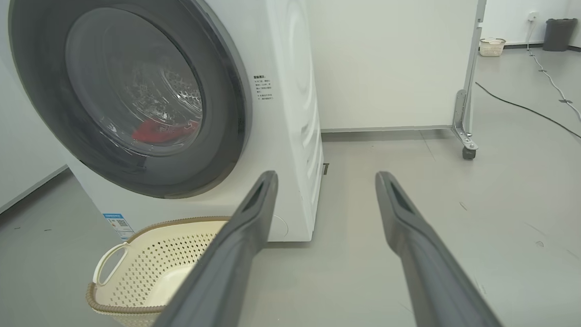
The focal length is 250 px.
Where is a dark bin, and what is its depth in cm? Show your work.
Location: (559, 28)
Opposite edges: (557, 51), (562, 18)
Size in the image = sqrt((562 - 557)^2 + (51 - 18)^2) = 33 px
True size ≈ 27.9 cm
Depth = focal length * true size / size in the image = 250 * 27.9 / 33 = 211.4 cm
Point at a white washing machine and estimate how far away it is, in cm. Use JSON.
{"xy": [163, 56], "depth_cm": 49.0}
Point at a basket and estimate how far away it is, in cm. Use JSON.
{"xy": [165, 248], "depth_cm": 64.2}
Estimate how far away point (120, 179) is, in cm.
55.8
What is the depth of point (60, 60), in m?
0.47
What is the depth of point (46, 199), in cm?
107.3
